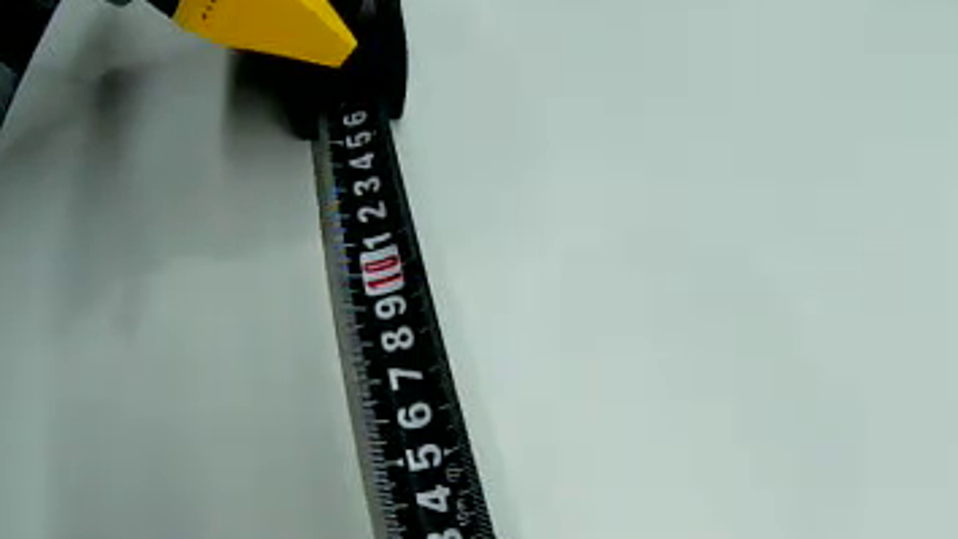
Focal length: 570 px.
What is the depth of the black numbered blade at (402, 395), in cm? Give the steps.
Real size ≈ 2.2 cm
Edges: (353, 409), (450, 383)
Size in pixels = √((450 − 353)² + (409 − 383)²) = 100 px
Depth = focal length × real size ÷ size in pixels = 570 × 2.2 ÷ 100 = 12.5 cm
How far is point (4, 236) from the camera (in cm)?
17.1
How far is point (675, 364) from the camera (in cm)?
15.6
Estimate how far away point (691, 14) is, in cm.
22.0
